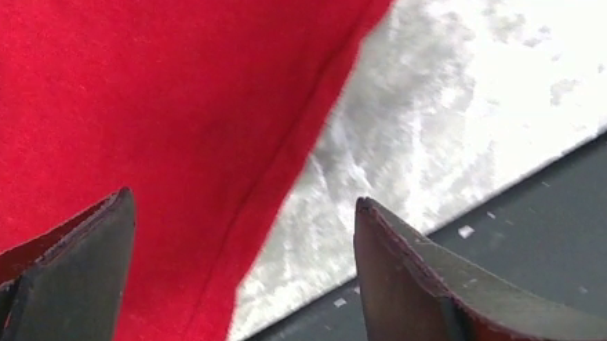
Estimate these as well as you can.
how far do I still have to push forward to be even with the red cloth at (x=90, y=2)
2.7 in
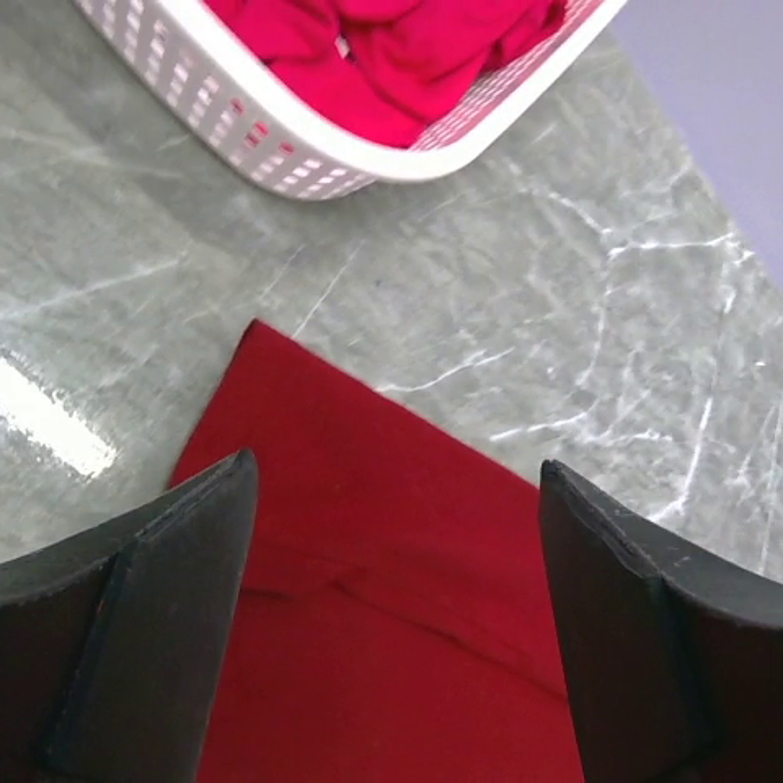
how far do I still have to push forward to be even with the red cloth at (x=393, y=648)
0.7 in
